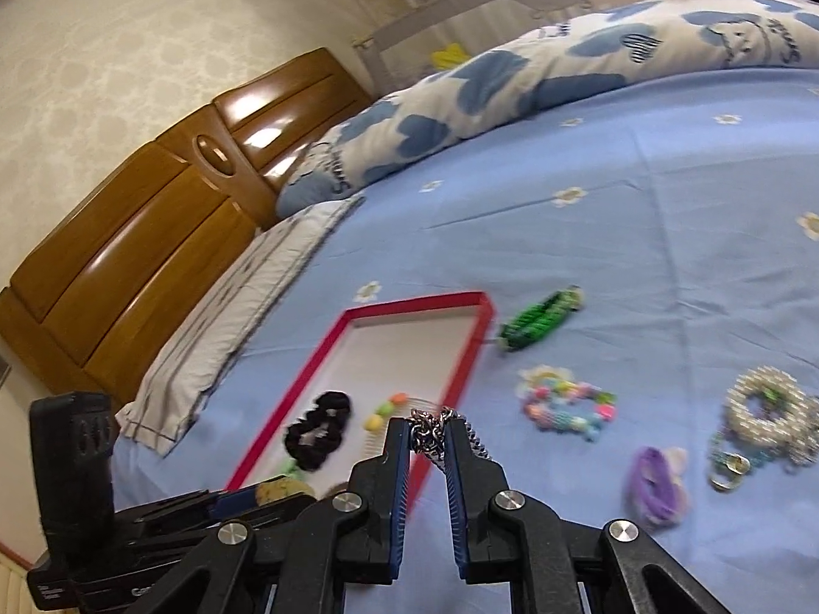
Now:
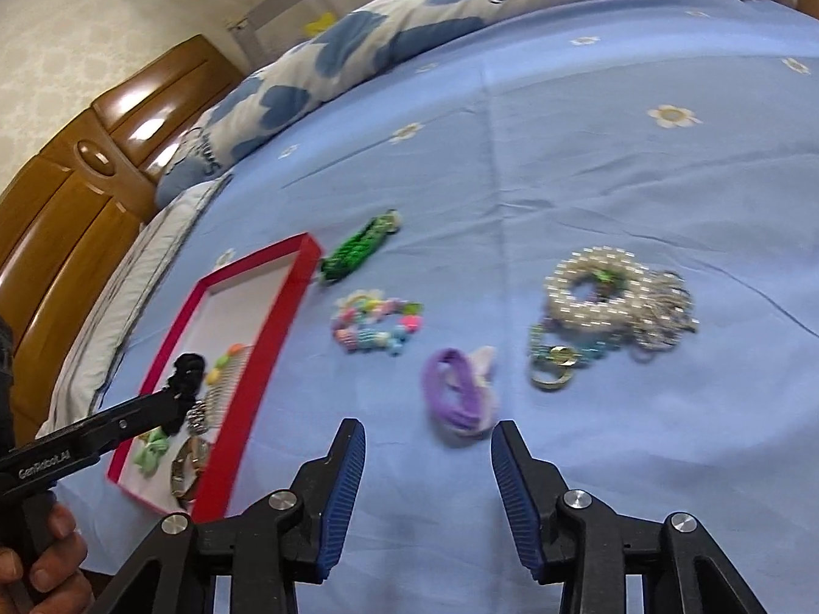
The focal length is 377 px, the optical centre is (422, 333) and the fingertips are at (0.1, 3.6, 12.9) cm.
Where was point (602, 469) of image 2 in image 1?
[755, 560]
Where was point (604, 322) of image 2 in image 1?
[771, 439]
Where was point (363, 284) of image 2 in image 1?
[548, 359]
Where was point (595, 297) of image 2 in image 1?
[762, 413]
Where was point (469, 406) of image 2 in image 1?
[667, 500]
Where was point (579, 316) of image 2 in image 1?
[754, 432]
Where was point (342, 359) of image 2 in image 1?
[532, 435]
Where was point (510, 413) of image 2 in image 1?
[693, 509]
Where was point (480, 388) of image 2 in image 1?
[676, 486]
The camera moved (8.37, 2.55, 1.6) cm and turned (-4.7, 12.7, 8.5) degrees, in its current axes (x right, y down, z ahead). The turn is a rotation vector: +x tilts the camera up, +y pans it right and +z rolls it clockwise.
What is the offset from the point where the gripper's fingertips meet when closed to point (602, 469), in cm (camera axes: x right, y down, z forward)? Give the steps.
In image 1: (755, 560)
Lens distortion: too large to triangulate
Depth ≈ 14.0 cm
Right of the camera ≈ 7.7 cm
Down from the camera ≈ 5.8 cm
Offset = (right, down, depth) - fingertips = (7.7, 5.8, 14.0) - (0.1, 3.6, 12.9) = (7.6, 2.2, 1.1) cm
Would closing now pinch that exact spot? no
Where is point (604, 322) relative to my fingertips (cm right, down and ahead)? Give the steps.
In image 1: (771, 439)
Lens distortion: too large to triangulate
Depth ≈ 16.8 cm
Right of the camera ≈ 8.8 cm
Down from the camera ≈ -0.5 cm
Offset = (right, down, depth) - fingertips = (8.8, -0.5, 16.8) - (0.1, 3.6, 12.9) = (8.7, -4.1, 3.9) cm
Would closing now pinch that exact spot? no
